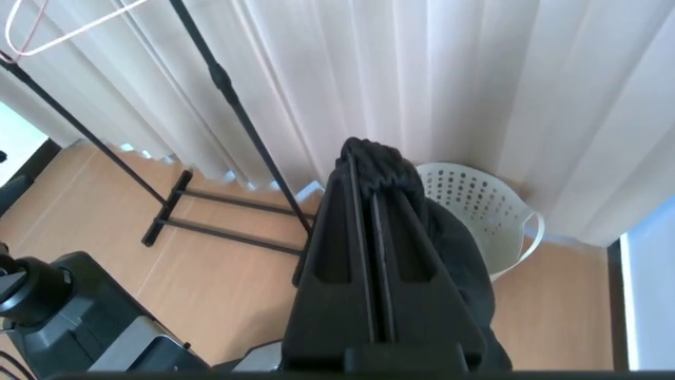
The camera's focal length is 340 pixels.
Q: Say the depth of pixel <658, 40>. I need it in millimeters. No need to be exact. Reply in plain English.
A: The distance between the lens and pixel <658, 40> is 571 mm.
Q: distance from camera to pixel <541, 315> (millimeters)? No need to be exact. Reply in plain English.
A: The camera sees pixel <541, 315> at a depth of 1088 mm.
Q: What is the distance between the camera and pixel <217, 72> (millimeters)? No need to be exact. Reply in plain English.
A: Along the camera's viewing axis, pixel <217, 72> is 713 mm out.
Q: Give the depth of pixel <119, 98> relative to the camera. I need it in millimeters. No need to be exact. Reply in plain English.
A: Pixel <119, 98> has a depth from the camera of 1468 mm.
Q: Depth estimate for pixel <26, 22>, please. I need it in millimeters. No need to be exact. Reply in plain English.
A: Seen from the camera, pixel <26, 22> lies at a depth of 1154 mm.
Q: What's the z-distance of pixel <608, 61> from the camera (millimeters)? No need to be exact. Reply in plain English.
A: The range from the camera to pixel <608, 61> is 625 mm.
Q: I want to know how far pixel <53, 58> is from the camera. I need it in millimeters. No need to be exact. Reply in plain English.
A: Relative to the camera, pixel <53, 58> sits at a depth of 1278 mm.
